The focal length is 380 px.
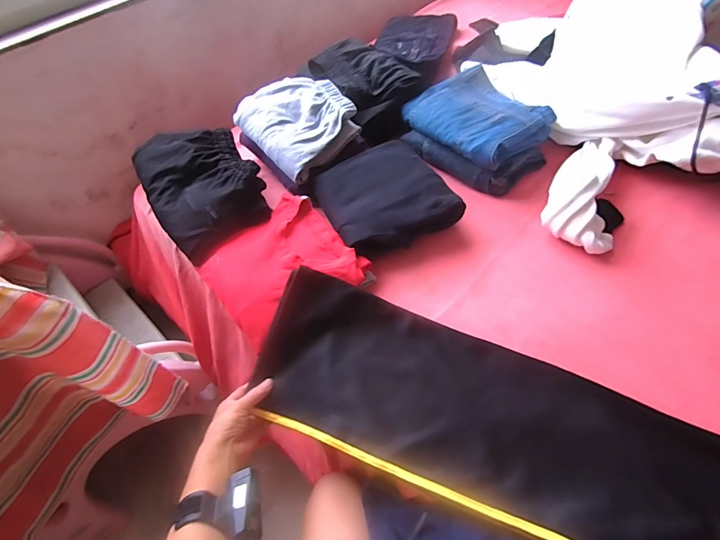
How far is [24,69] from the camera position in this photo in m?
0.71

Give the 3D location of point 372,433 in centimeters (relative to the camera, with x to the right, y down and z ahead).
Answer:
(1.5, 21.4, 50.4)

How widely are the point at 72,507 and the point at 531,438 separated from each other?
86.4 cm

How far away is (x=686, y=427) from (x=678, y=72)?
65.4cm

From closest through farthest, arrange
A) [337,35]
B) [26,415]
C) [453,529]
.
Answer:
[453,529], [26,415], [337,35]

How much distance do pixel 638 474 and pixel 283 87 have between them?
81.8cm

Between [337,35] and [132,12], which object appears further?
[337,35]

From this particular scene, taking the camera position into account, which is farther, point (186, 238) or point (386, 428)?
point (186, 238)

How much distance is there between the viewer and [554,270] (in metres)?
0.63

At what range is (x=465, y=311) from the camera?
606 millimetres

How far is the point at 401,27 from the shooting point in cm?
104.9

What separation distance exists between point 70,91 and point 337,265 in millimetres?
702

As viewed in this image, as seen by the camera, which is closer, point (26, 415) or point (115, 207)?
point (26, 415)

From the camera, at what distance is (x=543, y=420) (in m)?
0.49

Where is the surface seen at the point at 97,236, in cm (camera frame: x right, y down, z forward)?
(-70.8, -8.9, 99.7)

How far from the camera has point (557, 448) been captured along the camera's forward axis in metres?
0.47

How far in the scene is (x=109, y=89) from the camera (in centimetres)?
82.5

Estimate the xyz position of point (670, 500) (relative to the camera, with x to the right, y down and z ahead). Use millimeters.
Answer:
(339, 253, 439)

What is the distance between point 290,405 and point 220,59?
0.85 metres

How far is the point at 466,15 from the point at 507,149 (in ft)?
2.27

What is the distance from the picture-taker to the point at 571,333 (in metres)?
0.57

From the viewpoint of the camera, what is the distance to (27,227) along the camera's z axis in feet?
2.74

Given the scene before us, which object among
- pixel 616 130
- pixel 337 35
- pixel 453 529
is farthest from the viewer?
pixel 337 35
